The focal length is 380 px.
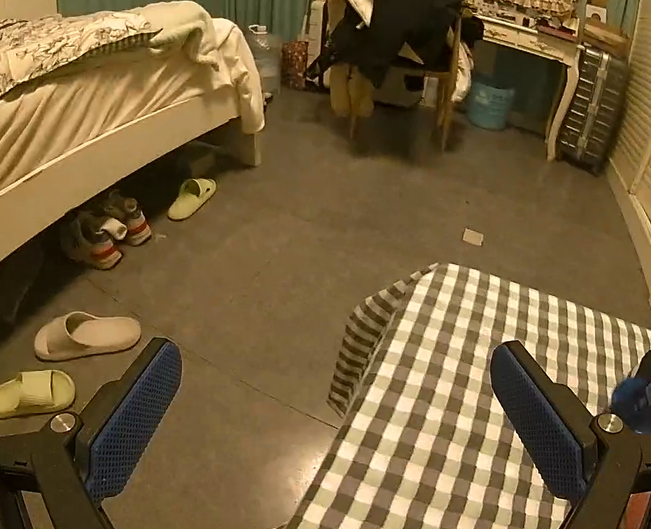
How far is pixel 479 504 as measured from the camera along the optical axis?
0.162m

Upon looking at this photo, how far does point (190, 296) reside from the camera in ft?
3.184

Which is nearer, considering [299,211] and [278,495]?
[278,495]

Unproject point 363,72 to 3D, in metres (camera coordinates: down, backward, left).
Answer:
(-0.813, -1.465, -0.159)

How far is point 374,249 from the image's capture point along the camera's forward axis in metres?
1.178

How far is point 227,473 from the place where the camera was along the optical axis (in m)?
0.635

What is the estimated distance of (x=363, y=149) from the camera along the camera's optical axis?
68.30 inches

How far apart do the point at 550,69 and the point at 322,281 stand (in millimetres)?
2029

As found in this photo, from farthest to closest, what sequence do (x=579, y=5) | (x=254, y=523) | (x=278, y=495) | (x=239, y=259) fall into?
(x=579, y=5) → (x=239, y=259) → (x=278, y=495) → (x=254, y=523)

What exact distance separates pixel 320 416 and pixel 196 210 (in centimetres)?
85.5

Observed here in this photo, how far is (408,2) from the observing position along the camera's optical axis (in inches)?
43.90

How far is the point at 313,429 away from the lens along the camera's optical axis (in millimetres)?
727

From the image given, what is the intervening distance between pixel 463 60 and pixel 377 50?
491 mm

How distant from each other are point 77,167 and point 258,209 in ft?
2.141

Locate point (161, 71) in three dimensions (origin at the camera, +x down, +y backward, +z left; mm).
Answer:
(-540, -908, 476)

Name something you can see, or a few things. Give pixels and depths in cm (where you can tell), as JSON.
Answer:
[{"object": "checked table", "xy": [441, 430], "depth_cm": 19.9}, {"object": "bed", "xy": [10, 134]}]

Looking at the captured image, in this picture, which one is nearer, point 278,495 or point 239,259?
point 278,495

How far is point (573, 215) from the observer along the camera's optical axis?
143.4 cm
